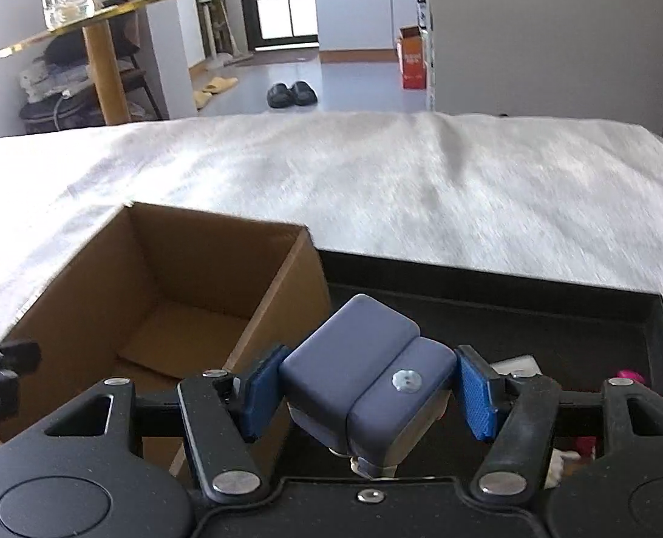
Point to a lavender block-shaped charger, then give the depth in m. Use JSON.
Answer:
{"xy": [365, 384], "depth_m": 0.115}

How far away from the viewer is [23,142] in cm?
83.0

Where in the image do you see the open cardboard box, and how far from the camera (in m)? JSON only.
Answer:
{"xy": [164, 281], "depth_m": 0.331}

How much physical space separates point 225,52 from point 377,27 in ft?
3.99

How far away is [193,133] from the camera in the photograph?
2.271 feet

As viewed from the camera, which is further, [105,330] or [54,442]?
[105,330]

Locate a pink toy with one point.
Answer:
(629, 376)

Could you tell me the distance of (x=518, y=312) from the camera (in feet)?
1.00

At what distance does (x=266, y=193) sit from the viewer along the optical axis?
1.672ft

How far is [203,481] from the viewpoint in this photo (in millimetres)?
61

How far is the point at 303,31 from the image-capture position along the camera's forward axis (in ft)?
9.48

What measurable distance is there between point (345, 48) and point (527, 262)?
2521mm

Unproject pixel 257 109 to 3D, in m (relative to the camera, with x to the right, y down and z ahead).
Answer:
(-0.361, -0.753, 2.046)

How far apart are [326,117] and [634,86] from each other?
1.24m

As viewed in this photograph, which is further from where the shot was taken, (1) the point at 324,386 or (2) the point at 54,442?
(1) the point at 324,386

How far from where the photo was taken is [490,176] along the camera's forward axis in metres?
0.48

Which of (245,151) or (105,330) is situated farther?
(245,151)

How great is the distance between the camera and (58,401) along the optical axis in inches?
9.90

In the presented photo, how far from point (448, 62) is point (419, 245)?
47.03 inches

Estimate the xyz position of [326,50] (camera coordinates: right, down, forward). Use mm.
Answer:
(-46, -1327, 2539)

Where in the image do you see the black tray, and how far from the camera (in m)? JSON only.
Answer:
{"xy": [571, 312], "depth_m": 0.291}
